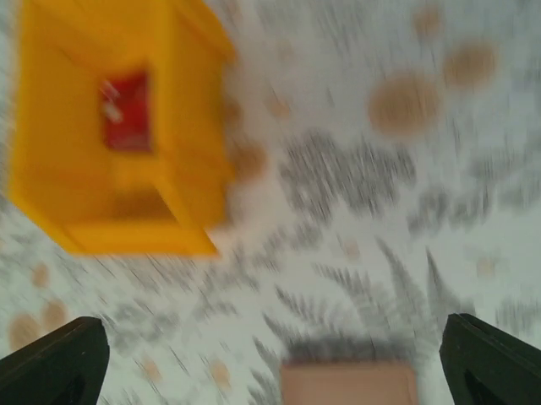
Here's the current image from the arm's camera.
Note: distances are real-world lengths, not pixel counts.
What is the Euclidean distance between the spot at pixel (7, 324) and the spot at pixel (387, 182)?
Answer: 0.346 m
What is the Euclidean distance between the spot at pixel (84, 220) and the spot at pixel (188, 372)?
Answer: 0.132 m
What is the Euclidean distance between the spot at pixel (130, 369) and the spot at pixel (185, 273)?
Answer: 0.087 m
Now determine: the spot at pixel (7, 324) or the spot at pixel (130, 369), which is farther from the camera?
Answer: the spot at pixel (7, 324)
